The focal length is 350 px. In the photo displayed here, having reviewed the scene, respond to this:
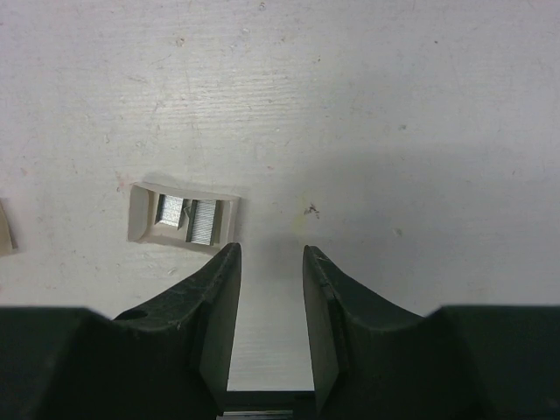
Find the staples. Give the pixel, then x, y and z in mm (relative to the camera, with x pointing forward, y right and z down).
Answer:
(204,221), at (182, -39, 7)

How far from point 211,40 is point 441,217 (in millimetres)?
144

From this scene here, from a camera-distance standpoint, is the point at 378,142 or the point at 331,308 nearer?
the point at 331,308

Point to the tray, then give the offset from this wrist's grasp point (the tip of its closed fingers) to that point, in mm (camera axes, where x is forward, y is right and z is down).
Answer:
[141, 223], offset (35, -70, -11)

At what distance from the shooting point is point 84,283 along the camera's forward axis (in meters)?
0.193

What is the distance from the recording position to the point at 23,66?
173 mm

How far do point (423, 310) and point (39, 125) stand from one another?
0.739 feet

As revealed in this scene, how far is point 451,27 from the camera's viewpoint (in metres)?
0.160

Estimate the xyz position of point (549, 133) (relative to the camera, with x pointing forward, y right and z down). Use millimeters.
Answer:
(165, 132, -37)

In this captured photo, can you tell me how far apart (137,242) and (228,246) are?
0.071 meters

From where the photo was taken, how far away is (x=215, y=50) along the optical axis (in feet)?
0.546

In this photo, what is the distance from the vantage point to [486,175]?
170mm

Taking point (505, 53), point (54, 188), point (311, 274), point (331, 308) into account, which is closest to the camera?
point (331, 308)

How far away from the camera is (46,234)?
0.188m

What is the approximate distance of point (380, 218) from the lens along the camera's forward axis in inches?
6.96

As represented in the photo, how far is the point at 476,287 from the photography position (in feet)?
0.594

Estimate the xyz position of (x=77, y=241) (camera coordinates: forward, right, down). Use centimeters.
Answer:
(18.8, -11.1, 1.8)

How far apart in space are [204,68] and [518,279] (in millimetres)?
194

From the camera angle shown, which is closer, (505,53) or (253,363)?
(505,53)
